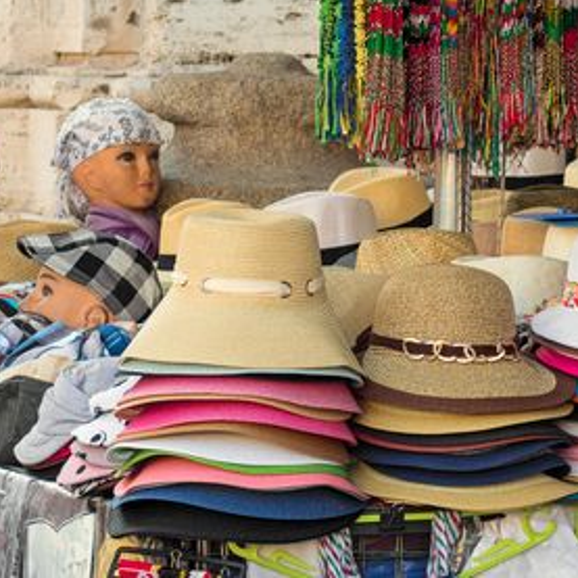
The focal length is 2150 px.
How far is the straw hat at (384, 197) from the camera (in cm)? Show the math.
Edge pixels: (328, 188), (425, 184)
Actual size ≈ 25.3 cm
Size in pixels = √((425 - 328)² + (188 - 184)²) = 97 px
Distance = focal length × actual size / size in pixels = 2150 × 25.3 / 97 = 560.8 cm
